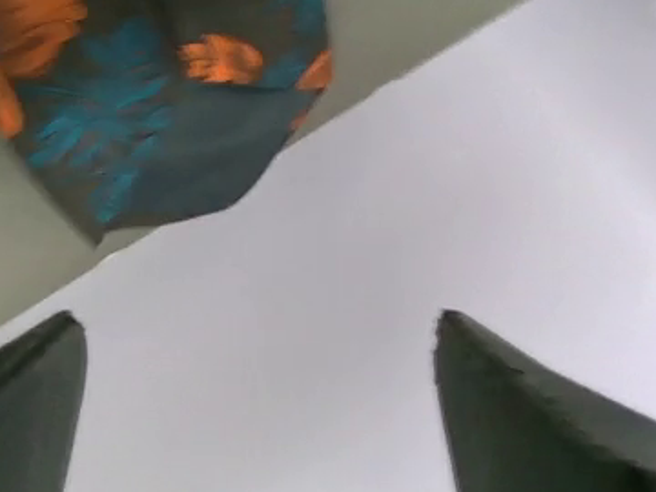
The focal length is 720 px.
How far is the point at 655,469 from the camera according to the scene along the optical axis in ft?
0.252

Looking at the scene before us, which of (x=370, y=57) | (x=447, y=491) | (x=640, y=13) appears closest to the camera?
(x=370, y=57)

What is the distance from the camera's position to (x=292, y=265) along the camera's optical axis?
25.6cm

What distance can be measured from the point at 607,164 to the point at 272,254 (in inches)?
4.76

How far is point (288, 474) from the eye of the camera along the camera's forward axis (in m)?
0.240

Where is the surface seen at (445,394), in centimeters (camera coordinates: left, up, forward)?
(-2.3, -2.9, 14.2)

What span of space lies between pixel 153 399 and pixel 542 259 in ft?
0.474

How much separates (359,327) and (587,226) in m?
0.085

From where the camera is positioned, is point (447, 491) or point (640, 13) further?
point (640, 13)

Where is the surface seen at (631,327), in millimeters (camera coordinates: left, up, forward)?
(-97, -26, 237)

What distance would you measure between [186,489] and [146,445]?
2.1 cm

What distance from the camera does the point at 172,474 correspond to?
0.807ft

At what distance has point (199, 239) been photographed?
255 mm

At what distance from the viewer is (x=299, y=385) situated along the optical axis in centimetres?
24.8

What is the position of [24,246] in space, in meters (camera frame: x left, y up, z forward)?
(0.082, 0.000, 0.187)

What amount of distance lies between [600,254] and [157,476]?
16.9 centimetres

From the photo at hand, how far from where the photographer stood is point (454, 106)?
251mm

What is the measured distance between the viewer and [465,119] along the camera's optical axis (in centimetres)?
25.4

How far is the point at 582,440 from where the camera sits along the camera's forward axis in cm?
8.8

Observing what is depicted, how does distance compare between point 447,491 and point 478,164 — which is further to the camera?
point 478,164

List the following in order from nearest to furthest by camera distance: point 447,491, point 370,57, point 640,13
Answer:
point 370,57
point 447,491
point 640,13

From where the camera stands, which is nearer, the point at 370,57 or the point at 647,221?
the point at 370,57

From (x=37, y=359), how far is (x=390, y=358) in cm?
15.0
